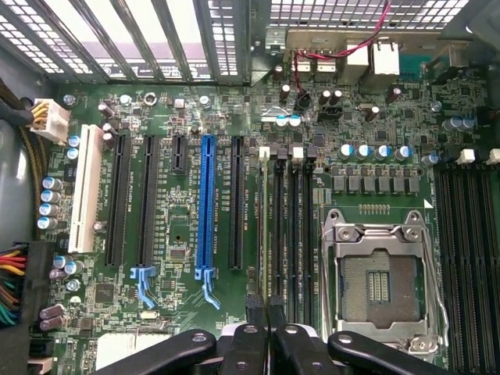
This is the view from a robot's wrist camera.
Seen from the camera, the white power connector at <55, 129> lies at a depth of 209 mm.
